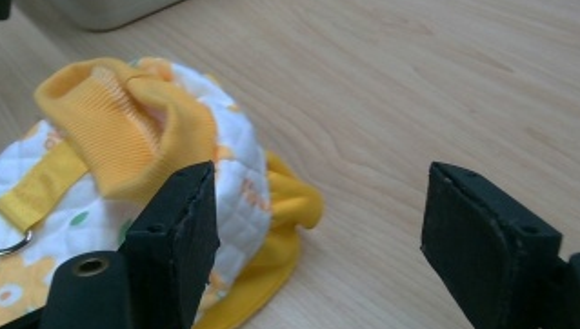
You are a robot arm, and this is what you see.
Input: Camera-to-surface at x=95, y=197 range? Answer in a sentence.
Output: Seen from the camera, the surface at x=95, y=197 lies at a depth of 152mm.
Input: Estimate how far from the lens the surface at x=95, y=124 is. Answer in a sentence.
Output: The scene depth at the surface at x=95, y=124 is 158mm.
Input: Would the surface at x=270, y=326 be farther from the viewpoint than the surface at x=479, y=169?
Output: nope
